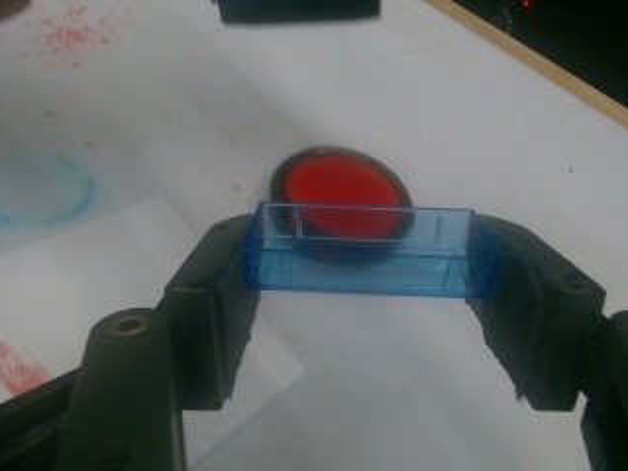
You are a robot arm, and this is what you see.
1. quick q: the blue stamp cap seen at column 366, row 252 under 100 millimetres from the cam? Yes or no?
yes
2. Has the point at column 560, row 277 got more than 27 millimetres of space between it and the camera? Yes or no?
yes
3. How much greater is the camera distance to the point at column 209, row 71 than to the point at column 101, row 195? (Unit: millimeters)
77 millimetres
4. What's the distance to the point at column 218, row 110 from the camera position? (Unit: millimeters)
242 millimetres
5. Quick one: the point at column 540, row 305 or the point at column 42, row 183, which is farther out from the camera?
the point at column 42, row 183
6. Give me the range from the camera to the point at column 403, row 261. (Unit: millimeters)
75 millimetres
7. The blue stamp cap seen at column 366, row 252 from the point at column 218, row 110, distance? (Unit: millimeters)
193 millimetres
